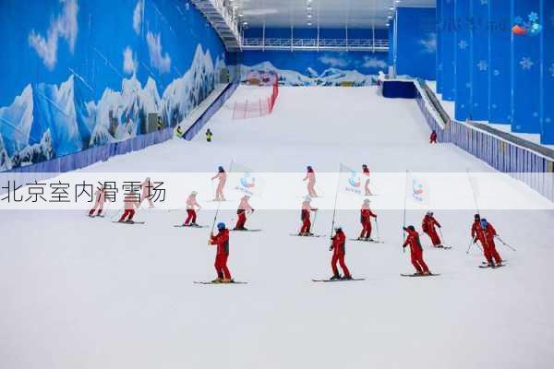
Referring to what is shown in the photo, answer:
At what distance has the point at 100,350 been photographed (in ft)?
22.3

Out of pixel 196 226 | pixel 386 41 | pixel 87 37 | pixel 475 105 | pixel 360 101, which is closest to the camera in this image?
pixel 196 226

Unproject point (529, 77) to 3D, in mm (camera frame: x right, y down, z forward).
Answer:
(8362, -3562, 24203)

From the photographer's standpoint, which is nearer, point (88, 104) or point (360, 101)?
point (88, 104)

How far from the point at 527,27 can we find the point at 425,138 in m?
8.45

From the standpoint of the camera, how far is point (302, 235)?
12.6 metres

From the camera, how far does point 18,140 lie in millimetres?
16812

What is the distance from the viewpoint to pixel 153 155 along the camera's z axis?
24.6m

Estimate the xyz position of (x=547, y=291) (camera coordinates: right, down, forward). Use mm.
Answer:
(3386, 1337, 9164)

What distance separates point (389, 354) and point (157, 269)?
13.5 ft

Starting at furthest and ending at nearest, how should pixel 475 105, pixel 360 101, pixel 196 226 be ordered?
1. pixel 360 101
2. pixel 475 105
3. pixel 196 226

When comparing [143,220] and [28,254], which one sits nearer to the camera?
[28,254]

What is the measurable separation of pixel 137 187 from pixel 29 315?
940cm

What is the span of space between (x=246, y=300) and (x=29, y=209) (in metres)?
7.52

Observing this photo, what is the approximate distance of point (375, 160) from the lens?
23.0 meters

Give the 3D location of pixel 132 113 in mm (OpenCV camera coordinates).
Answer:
(-5319, -2634, 26906)

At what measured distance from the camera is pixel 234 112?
3772 cm

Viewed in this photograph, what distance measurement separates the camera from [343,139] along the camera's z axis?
3116cm

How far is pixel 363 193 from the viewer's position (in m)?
17.4

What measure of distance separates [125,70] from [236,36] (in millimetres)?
25355

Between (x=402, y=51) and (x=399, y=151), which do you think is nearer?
(x=399, y=151)

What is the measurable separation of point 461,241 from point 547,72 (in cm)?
1071

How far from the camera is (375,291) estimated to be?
9.02 m
